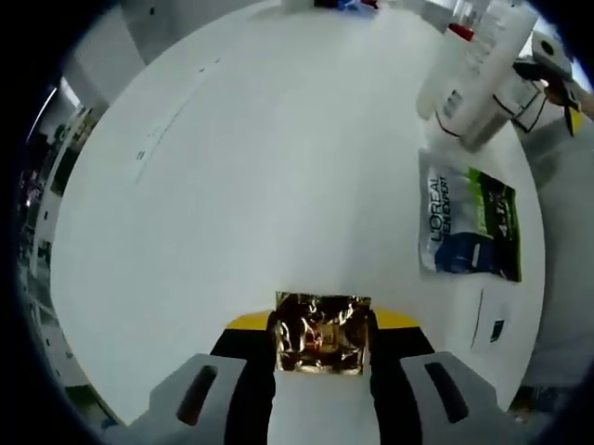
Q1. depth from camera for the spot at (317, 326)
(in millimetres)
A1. approx. 124 mm

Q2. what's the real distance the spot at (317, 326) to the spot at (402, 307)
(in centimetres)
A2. approx. 6.4 cm

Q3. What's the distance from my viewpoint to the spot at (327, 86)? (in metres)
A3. approx. 0.192 m

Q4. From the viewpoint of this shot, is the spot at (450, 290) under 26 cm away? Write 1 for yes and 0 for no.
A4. 1

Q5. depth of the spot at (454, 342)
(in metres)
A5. approx. 0.117 m

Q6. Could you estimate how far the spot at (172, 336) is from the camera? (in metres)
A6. approx. 0.119 m

